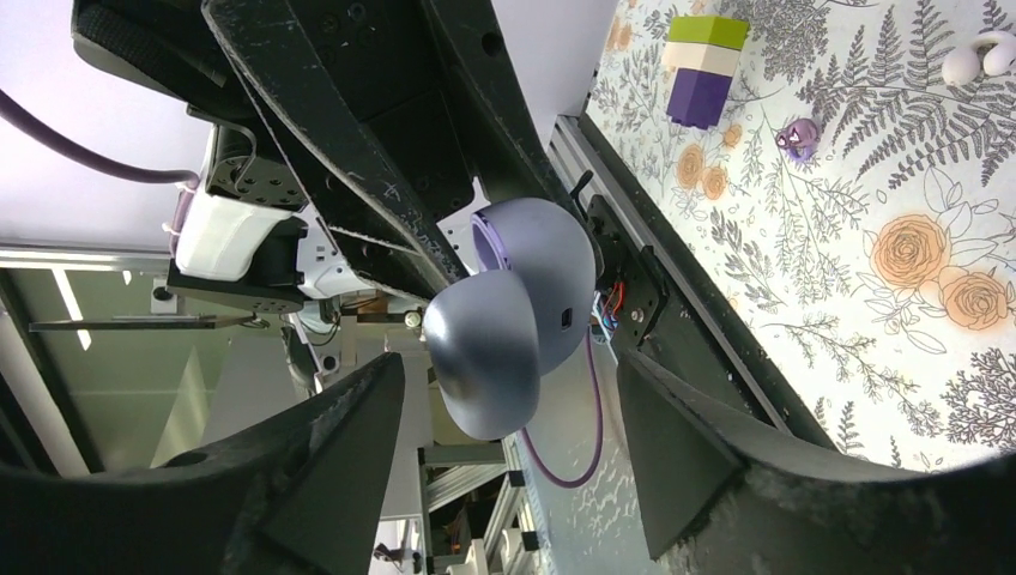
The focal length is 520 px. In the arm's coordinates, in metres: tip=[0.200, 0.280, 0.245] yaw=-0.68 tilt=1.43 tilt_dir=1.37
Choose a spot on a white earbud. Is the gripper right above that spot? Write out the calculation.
White earbud: pixel (961, 65)
Spot straight below the gripper: right of the image
Gap right in the image ≈ -0.006 m
Gap up in the image ≈ 0.142 m
Image right, in the arm's axes = (cos(yaw), sin(yaw)) = (cos(-0.68), sin(-0.68)) = (0.778, -0.629)
Image up, in the arm's axes = (-sin(yaw), cos(yaw)) = (0.629, 0.778)
Move = gap right × image right + gap up × image up = -0.006 × (0.778, -0.629) + 0.142 × (0.629, 0.778) = (0.085, 0.114) m
New position = tip + move = (0.200, 0.280) + (0.085, 0.114) = (0.285, 0.394) m
Length of the move = √(0.085² + 0.114²) = 0.142 m
Lined up (within 0.02 m)? 0.142 ≥ 0.02, so no
